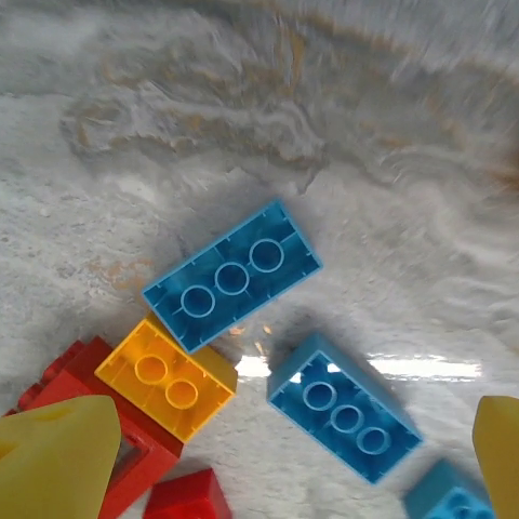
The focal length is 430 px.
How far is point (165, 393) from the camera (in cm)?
17.1
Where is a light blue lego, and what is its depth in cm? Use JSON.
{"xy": [447, 494], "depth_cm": 19.3}
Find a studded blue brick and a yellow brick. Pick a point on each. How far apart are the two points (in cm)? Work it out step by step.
Studded blue brick: pixel (319, 388), depth: about 17.9 cm
Yellow brick: pixel (180, 388), depth: about 17.6 cm
Gap in the image plane: about 5.8 cm
Depth gap = 17.9 - 17.6 = 0.3 cm
Straight-line distance = sqrt(gap in the image plane^2 + depth gap^2) = sqrt(5.8^2 + 0.3^2) = 5.8 cm
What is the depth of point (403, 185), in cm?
17.9
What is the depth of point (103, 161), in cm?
17.2
